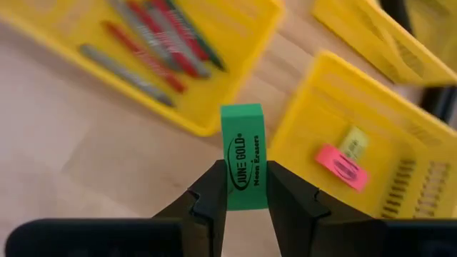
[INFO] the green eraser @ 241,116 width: 18 mm.
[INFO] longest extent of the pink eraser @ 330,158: 52 mm.
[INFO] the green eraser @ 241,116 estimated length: 46 mm.
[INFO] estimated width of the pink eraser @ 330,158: 19 mm.
